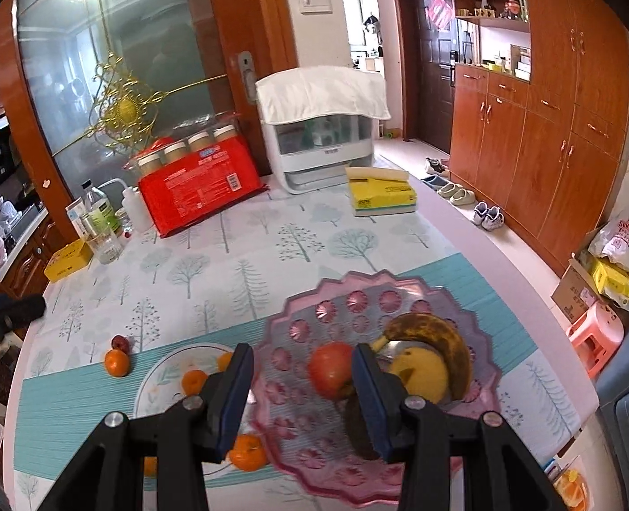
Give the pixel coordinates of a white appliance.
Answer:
(324, 149)

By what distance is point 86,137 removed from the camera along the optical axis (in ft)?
1.758

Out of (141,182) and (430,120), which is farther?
(430,120)

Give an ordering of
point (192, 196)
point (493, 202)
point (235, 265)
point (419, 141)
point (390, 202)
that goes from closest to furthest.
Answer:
point (235, 265) → point (390, 202) → point (192, 196) → point (493, 202) → point (419, 141)

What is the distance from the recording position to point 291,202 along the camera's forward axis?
2.080 feet

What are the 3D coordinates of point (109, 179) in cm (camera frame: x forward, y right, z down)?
(63.4, -61.4, -24.9)

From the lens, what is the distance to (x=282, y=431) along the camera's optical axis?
8.91 inches

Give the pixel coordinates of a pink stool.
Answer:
(596, 333)

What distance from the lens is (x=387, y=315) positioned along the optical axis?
340 mm

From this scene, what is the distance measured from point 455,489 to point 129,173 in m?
0.889

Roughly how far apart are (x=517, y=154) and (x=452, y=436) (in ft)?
6.443

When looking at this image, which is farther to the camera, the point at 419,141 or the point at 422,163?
the point at 419,141

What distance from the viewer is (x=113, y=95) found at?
50.1 cm

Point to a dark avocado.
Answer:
(356, 423)

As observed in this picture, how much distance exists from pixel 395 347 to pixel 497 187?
190.4 centimetres

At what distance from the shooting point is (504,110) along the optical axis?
1.296 metres

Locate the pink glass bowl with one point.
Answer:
[324,315]

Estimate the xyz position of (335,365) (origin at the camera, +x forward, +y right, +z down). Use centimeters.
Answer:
(26.4, 2.3, 11.2)

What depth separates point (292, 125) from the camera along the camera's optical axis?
21.49 inches

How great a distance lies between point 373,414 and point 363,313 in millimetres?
272

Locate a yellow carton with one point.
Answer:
(66,262)

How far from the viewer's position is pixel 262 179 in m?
0.758

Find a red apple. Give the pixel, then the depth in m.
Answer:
(330, 368), 0.263 m
